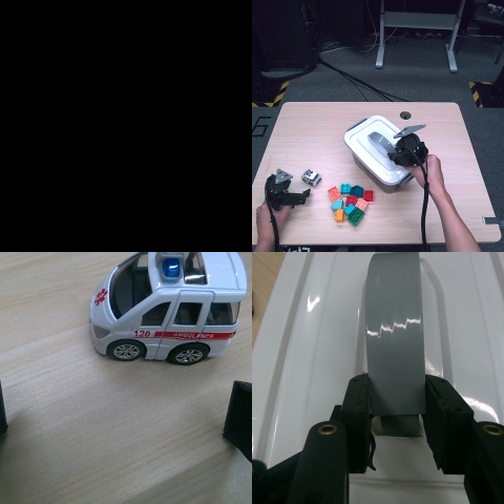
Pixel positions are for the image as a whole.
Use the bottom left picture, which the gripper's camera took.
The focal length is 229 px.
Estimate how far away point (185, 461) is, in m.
0.091
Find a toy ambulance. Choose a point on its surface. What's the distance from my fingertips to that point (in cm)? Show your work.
Where the fingertips would meet: pixel (113, 393), depth ≈ 11.4 cm
Toy ambulance: pixel (169, 308), depth ≈ 8.3 cm
Forward = object depth - fingertip depth = 8.3 - 11.4 = -3.1 cm
Right of the fingertips ≈ 1.8 cm
Down from the fingertips ≈ -3.3 cm
Distance = sqrt(forward^2 + right^2 + down^2) = sqrt((-3.1)^2 + 1.8^2 + (-3.3)^2) = 4.9 cm
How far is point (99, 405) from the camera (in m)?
0.102
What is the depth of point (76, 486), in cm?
8.7
